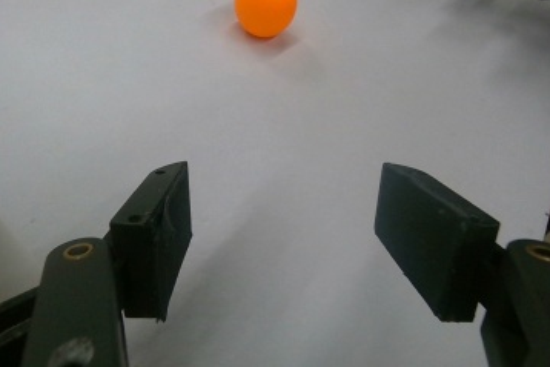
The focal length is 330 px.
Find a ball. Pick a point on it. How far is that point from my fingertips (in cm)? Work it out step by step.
Where the fingertips would meet: pixel (280, 188), depth ≈ 11.2 cm
Ball: pixel (266, 14), depth ≈ 20.3 cm
Forward = object depth − fingertip depth = 20.3 − 11.2 = 9.1 cm
Right of the fingertips ≈ 0.0 cm
Down from the fingertips ≈ -10.5 cm
Straight-line distance = √(forward² + right² + down²) = √(9.1² + 0.0² + (-10.5)²) = 13.9 cm
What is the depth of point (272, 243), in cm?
15.1
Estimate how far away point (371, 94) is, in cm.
21.6
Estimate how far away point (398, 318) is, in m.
0.141
